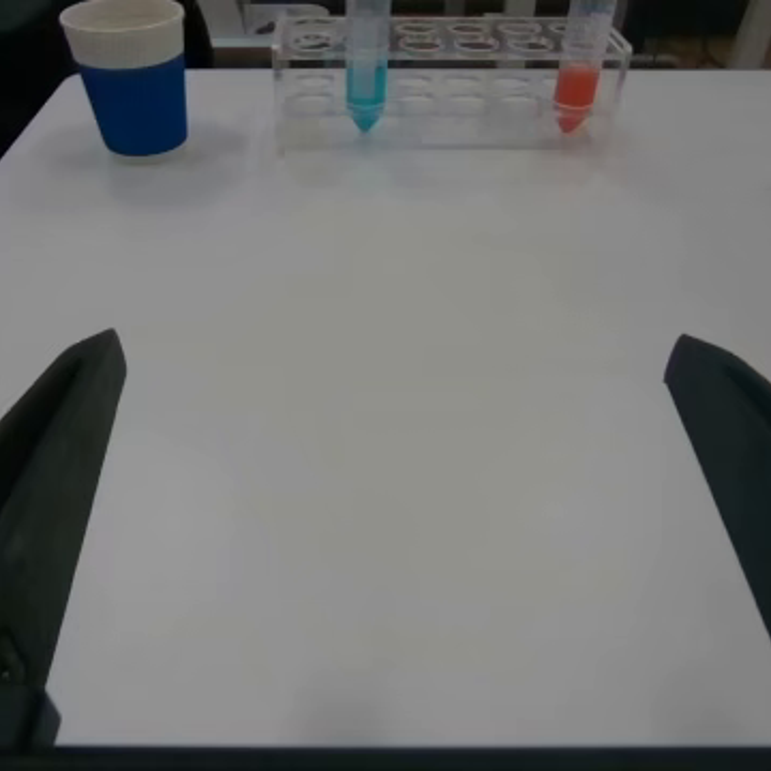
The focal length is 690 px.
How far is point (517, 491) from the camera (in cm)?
27.8
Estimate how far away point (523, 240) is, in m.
0.412
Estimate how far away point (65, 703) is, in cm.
21.8
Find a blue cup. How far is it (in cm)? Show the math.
Location: (123, 33)
Edges: (84, 80), (182, 77)
Size in pixels = √((182 - 84)² + (80 - 77)²) = 98 px
True size ≈ 6.2 cm
Distance from the camera = focal length × true size / size in pixels = 690 × 6.2 / 98 = 43.7 cm
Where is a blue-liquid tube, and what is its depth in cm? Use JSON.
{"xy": [369, 67], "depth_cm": 45.9}
